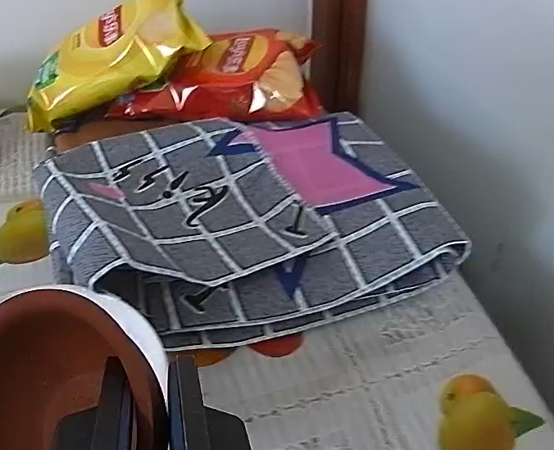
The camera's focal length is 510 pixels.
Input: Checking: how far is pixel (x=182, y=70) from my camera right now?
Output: 450 millimeters
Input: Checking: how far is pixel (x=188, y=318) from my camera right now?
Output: 284 millimeters
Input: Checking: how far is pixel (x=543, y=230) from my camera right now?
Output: 418 millimeters
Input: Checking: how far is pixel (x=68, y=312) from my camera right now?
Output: 104 millimeters
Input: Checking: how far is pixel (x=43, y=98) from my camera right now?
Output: 416 millimeters
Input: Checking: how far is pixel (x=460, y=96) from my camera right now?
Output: 481 millimeters
